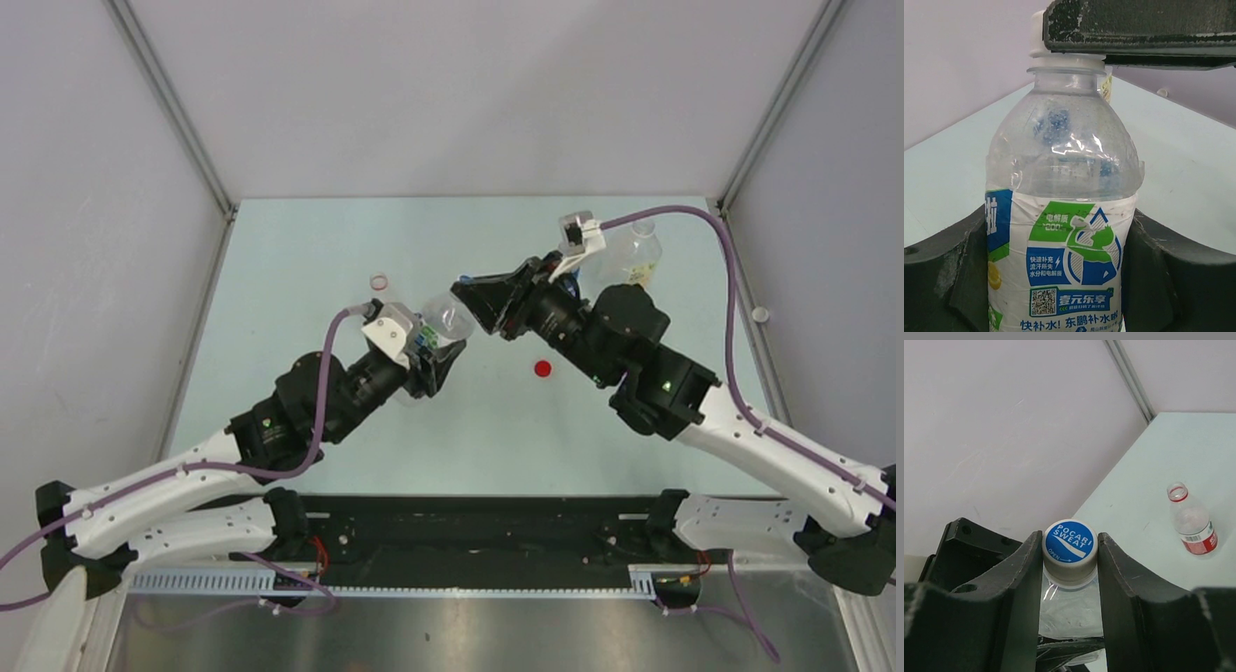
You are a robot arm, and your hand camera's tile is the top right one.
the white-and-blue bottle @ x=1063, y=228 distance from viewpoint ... 3.6 inches.
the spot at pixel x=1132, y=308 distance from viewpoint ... 4.1 inches.
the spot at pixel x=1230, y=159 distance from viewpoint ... 23.5 inches.
